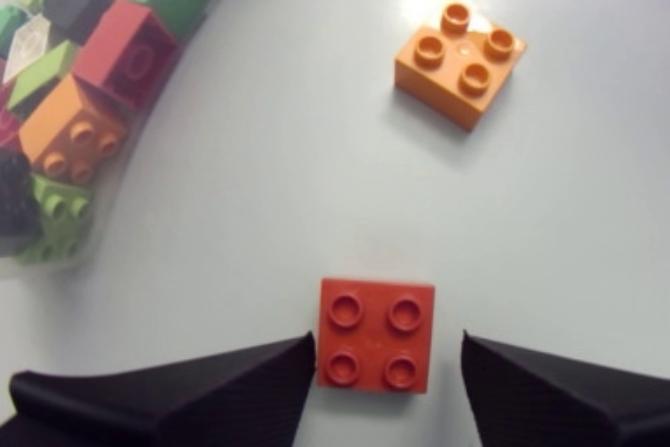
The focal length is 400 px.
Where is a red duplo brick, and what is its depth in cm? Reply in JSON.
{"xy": [376, 333], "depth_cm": 10.8}
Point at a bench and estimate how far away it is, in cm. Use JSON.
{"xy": [634, 163], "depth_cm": 12.9}
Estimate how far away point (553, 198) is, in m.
0.128
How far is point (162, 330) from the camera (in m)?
0.126
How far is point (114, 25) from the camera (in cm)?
9.5
